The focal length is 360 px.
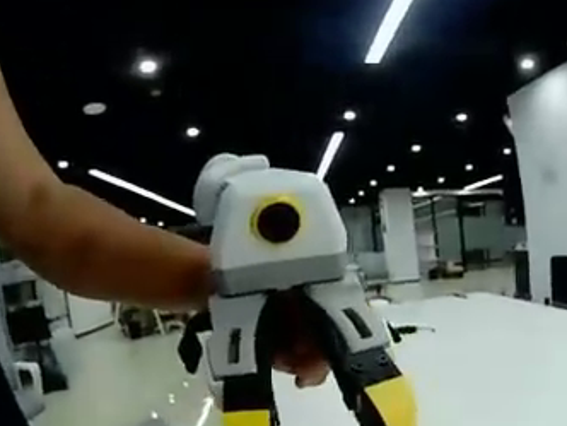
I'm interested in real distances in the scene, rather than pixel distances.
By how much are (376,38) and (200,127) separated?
252.8 centimetres

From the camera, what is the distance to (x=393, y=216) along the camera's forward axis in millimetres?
5797

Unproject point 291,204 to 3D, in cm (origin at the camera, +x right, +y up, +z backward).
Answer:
(0.4, 0.5, -19.1)

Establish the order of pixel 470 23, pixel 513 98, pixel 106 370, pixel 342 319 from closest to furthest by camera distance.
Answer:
pixel 342 319
pixel 470 23
pixel 513 98
pixel 106 370

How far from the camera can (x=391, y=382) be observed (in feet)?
0.44

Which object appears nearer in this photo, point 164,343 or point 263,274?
point 263,274

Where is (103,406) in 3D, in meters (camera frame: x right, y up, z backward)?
(-1.729, -1.606, -2.651)

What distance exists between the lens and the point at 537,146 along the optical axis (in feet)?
8.79

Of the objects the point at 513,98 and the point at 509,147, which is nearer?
the point at 513,98

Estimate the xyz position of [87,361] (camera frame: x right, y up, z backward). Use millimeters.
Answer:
(-2834, -1861, -4220)

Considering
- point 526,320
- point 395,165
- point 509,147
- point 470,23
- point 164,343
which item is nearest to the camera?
point 526,320

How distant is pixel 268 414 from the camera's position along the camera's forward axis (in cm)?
13.0

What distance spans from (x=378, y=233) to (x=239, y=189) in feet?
19.62

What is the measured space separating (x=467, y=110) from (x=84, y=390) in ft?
17.41

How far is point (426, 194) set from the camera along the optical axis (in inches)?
224.13

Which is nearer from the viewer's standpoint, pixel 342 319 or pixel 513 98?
pixel 342 319

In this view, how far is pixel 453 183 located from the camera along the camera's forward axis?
552.3 centimetres

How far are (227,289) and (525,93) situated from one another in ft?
12.03

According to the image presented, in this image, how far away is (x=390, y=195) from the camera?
5.83 metres

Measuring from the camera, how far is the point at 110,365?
158.37 inches

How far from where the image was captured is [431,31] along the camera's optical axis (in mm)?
2554

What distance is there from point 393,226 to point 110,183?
15.240ft

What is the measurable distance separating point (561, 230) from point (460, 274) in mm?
3045
